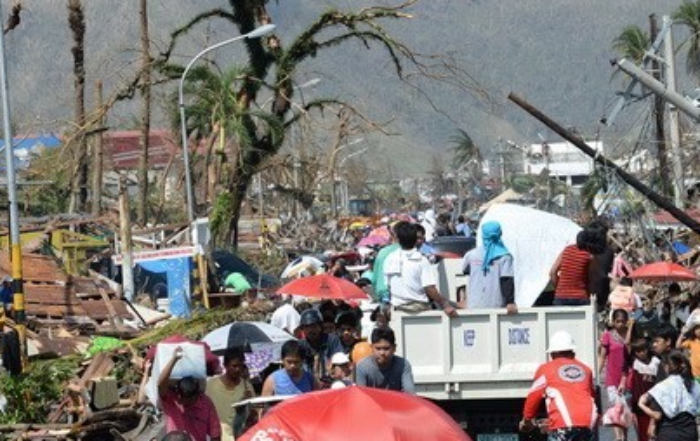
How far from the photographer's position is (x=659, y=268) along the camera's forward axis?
31.0 meters

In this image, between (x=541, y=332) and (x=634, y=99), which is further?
(x=634, y=99)

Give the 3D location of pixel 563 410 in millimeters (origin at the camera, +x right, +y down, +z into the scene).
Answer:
(1581, 1408, 14494)

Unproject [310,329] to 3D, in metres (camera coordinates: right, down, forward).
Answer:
(-0.40, 1.10, 19.75)

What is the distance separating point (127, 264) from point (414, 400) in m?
30.6

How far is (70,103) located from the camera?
52.8 metres

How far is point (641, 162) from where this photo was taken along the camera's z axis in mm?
46279

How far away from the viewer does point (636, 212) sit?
3908cm

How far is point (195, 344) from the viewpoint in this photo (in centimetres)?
1515

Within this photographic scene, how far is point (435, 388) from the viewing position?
17.2 meters

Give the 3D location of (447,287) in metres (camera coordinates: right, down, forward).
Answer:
(1.14, 0.79, 22.99)

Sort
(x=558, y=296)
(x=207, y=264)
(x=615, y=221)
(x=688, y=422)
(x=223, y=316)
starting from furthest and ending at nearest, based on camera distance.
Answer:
(x=615, y=221), (x=207, y=264), (x=223, y=316), (x=558, y=296), (x=688, y=422)

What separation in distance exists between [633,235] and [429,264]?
27.5 metres

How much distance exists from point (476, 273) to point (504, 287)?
0.31 meters

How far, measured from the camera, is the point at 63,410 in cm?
2218

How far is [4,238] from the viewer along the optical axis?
136 feet

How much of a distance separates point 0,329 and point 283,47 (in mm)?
20611

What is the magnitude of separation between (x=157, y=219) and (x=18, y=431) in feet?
160

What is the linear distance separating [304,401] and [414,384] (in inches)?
256

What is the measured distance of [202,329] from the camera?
98.2 ft

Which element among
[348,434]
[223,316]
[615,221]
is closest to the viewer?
[348,434]

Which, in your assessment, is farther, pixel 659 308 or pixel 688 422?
pixel 659 308

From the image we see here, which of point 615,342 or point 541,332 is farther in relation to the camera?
point 615,342
